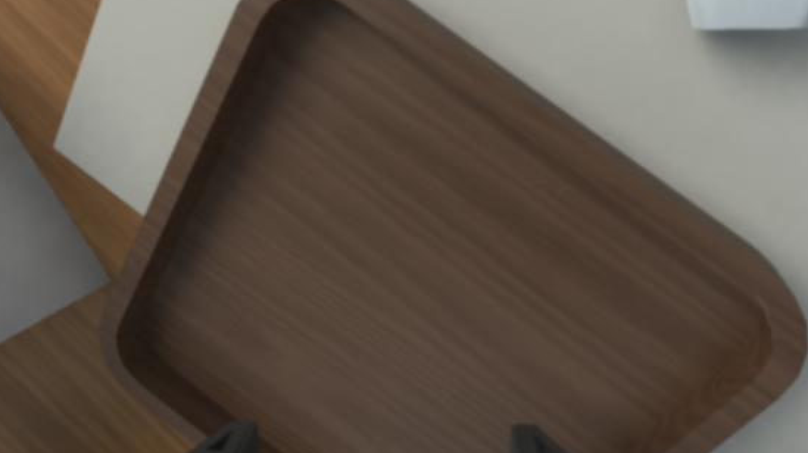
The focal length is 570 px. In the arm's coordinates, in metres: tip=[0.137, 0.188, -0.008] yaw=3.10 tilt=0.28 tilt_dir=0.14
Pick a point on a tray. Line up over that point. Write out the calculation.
Tray: at (429, 289)
Spot straight below the gripper: (438, 333)
Gap right in the picture: about -0.004 m
Gap up in the picture: about 0.015 m
Picture right, in the arm's axes = (cos(yaw), sin(yaw)) = (cos(3.10), sin(3.10)) = (-0.999, 0.042)
Picture up, in the arm's axes = (-sin(yaw), cos(yaw)) = (-0.042, -0.999)
Move = gap right * picture right + gap up * picture up = -0.004 * (-0.999, 0.042) + 0.015 * (-0.042, -0.999) = (0.003, -0.015) m
Goal = tip + move = (0.137, 0.188) + (0.003, -0.015) = (0.140, 0.173) m
Distance to move = sqrt(0.003^2 + (-0.015)^2) = 0.015 m
Lined up already (within 0.02 m)? 0.015 < 0.02, so yes
